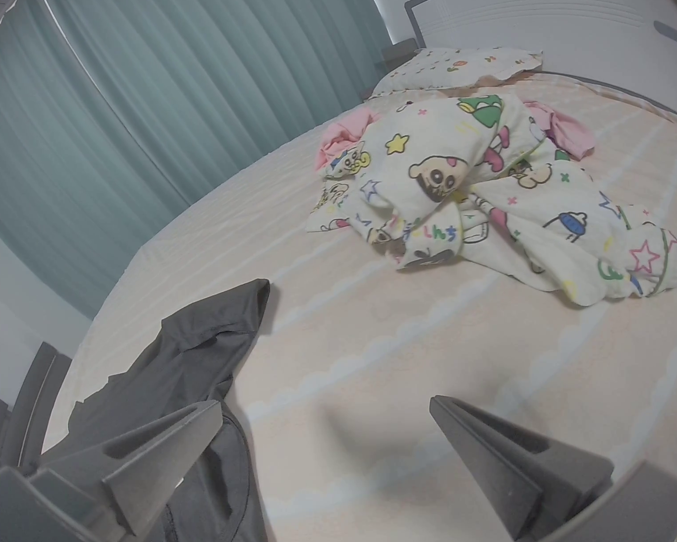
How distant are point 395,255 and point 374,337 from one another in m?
0.076

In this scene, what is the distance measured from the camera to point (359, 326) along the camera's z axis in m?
0.182

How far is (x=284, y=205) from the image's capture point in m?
0.425

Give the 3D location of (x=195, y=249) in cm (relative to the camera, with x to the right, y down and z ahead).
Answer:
(-34.2, -5.6, 49.1)

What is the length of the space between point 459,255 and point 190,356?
0.302m

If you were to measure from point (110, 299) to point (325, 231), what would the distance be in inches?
39.02

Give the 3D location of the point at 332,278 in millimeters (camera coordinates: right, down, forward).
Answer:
(-6, 7, 235)

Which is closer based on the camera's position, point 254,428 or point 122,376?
point 254,428

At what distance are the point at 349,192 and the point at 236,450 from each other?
0.866 ft

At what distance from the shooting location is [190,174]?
4.080ft

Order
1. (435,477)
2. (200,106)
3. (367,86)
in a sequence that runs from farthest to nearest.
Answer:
1. (367,86)
2. (200,106)
3. (435,477)

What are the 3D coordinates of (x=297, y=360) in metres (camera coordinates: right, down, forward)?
(-0.034, 0.075, 0.180)

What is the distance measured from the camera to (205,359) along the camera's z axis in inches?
8.14

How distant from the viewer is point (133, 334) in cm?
34.5

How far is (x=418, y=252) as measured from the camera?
0.579 feet

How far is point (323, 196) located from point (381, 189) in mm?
193

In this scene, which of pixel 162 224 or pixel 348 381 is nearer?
pixel 348 381

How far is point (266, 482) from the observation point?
0.114 m

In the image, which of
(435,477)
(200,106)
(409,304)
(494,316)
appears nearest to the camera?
(435,477)

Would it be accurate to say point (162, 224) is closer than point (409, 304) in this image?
No

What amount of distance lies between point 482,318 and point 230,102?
1578mm

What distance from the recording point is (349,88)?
4.246ft

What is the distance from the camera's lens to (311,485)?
0.107 meters
